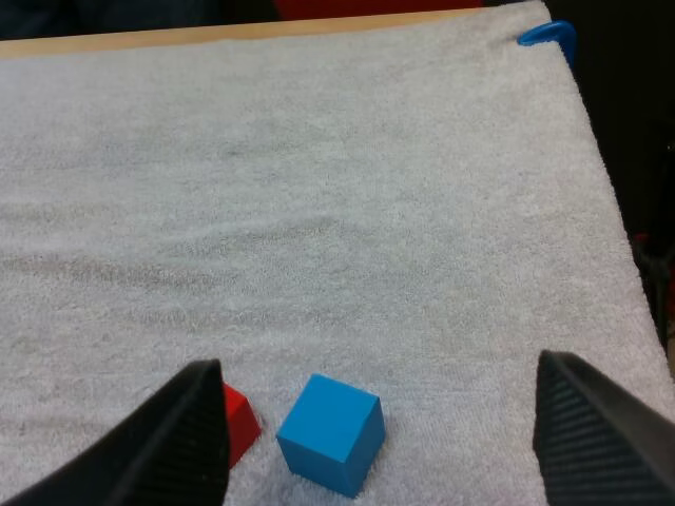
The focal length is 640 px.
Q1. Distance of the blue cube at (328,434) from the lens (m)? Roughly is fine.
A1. 0.31

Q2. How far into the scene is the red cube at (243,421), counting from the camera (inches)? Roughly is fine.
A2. 13

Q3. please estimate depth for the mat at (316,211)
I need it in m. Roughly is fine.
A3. 0.47

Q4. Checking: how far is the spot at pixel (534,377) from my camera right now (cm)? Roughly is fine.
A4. 36

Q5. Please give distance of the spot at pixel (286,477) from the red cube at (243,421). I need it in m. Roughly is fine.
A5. 0.04

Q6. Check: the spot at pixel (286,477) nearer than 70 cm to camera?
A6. Yes.

